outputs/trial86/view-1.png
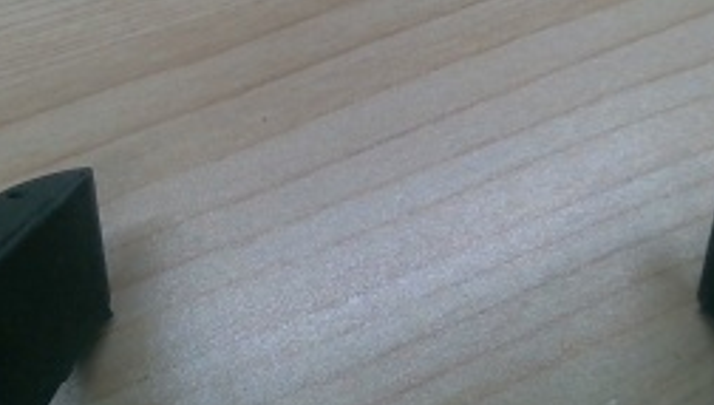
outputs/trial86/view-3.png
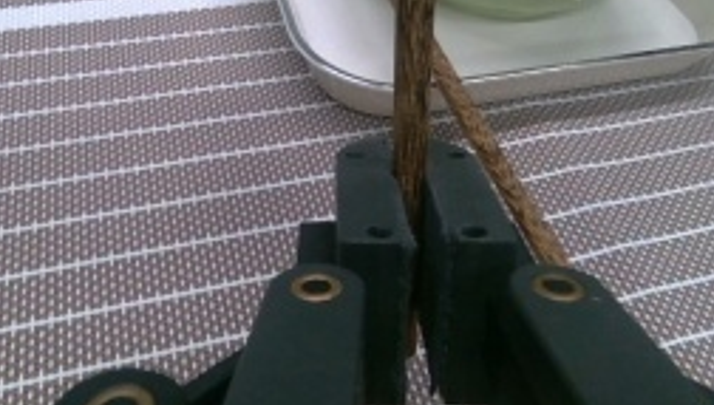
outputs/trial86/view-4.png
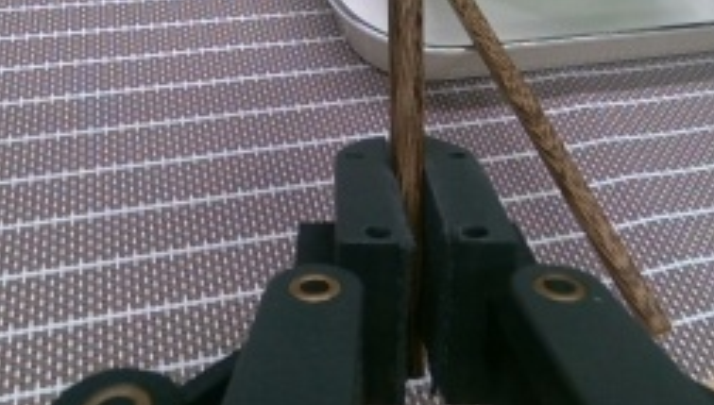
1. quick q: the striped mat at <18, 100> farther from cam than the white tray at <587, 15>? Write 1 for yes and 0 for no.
0
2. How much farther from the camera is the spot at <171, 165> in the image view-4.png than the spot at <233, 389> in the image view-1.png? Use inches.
2.1 in
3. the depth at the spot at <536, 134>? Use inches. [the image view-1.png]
4.4 in
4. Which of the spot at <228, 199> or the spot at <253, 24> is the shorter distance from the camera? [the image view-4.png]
The spot at <228, 199>
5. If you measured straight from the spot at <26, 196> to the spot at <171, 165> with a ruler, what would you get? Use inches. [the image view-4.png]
1.3 in
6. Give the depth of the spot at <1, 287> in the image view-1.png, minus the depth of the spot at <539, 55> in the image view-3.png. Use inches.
-5.2 in
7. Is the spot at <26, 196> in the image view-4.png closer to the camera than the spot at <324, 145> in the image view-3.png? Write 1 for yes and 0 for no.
1
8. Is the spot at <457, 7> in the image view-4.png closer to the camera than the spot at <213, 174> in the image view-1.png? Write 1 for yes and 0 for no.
0
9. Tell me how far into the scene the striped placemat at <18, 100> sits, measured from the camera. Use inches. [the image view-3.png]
6.6 in
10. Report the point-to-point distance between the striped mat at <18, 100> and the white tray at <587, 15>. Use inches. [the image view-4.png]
6.7 in
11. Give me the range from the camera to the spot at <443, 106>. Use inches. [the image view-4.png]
6.7 in
